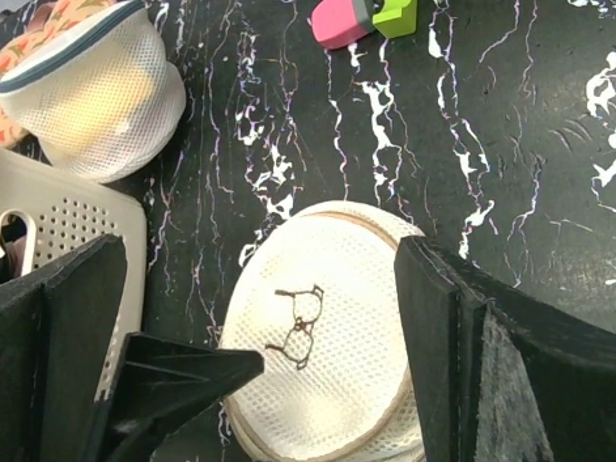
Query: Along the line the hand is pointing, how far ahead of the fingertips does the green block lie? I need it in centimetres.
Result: 28.4 centimeters
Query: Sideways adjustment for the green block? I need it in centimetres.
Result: 9.3 centimeters right
